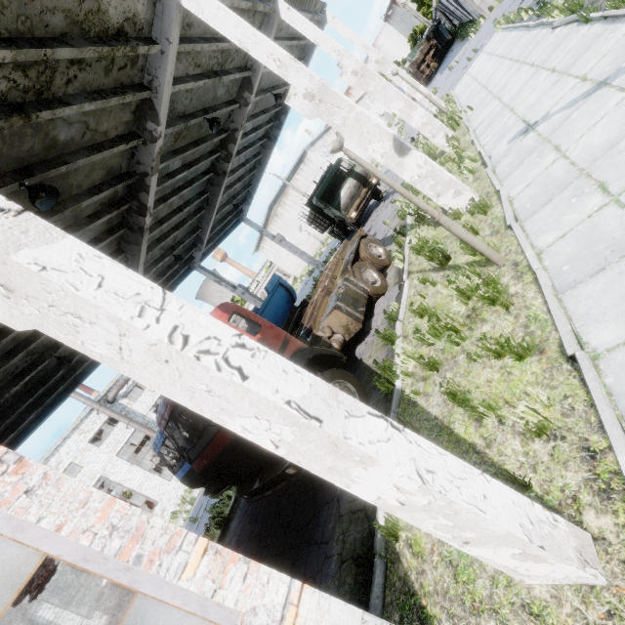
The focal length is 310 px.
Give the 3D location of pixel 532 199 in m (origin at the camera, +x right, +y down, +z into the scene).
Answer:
(3.75, -1.92, 5.32)

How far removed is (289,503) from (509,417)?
5841 millimetres

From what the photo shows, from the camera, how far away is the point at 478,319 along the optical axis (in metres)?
4.88

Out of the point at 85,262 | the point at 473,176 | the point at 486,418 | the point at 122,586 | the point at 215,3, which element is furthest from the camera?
the point at 122,586

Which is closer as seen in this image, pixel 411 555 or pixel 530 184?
pixel 411 555

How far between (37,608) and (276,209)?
41166mm

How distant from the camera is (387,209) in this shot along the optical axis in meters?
16.5

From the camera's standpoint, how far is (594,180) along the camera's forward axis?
4.29 m

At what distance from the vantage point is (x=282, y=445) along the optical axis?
2072 mm

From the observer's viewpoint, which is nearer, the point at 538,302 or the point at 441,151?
the point at 538,302

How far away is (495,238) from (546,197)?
94cm

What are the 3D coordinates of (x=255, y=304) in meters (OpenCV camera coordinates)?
(-3.66, -0.53, 20.03)

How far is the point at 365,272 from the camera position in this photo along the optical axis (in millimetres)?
9688

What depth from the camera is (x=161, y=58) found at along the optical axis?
278 inches

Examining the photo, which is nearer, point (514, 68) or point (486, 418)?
point (486, 418)

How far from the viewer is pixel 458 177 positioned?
853cm

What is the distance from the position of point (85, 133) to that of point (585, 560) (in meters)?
10.1

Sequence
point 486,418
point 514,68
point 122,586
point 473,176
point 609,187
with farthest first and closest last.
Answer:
point 514,68 → point 122,586 → point 473,176 → point 609,187 → point 486,418

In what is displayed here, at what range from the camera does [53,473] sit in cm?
226

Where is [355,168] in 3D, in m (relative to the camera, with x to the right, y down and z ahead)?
(2.56, -8.50, 18.44)

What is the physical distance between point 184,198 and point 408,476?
599 inches

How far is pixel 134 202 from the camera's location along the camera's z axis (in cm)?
987

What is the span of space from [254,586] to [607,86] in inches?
330
